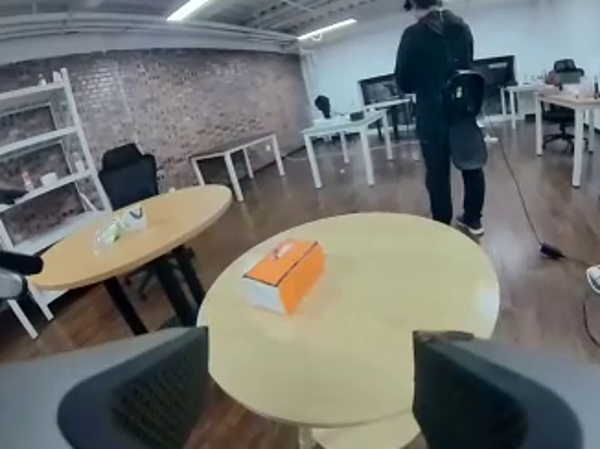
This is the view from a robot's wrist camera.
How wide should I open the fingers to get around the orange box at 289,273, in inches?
Roughly 4 inches
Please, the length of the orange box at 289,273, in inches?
Roughly 6 inches
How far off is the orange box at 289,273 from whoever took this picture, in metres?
Roughly 0.47 metres
